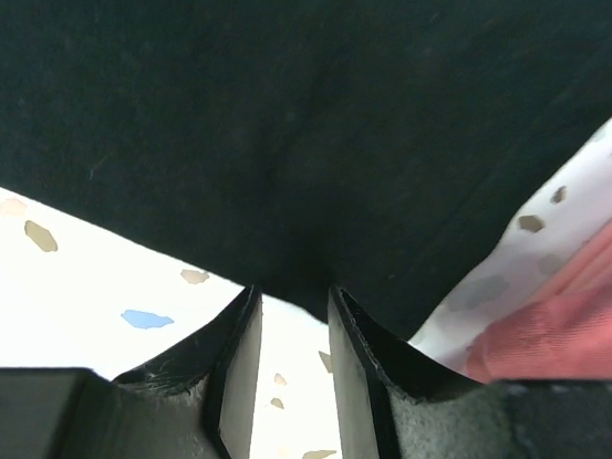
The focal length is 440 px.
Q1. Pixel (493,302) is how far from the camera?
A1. Relative to the camera, pixel (493,302) sits at a depth of 168 mm.

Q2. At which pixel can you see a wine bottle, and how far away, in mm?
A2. I can't tell, because I don't see any wine bottle.

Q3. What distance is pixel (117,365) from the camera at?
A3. Pixel (117,365) has a depth from the camera of 179 mm.

